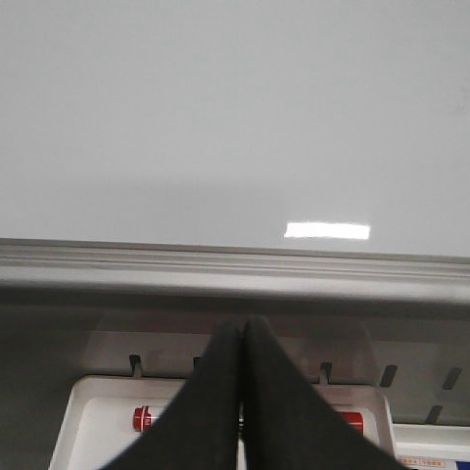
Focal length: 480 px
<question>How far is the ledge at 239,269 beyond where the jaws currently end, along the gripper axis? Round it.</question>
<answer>approximately 8 centimetres</answer>
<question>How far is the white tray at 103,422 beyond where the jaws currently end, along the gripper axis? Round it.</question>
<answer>approximately 15 centimetres</answer>
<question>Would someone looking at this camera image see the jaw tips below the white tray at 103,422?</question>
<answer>no</answer>
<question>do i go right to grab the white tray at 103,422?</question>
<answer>no</answer>
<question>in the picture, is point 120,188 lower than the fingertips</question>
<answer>no</answer>
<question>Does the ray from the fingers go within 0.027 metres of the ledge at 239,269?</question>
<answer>yes</answer>
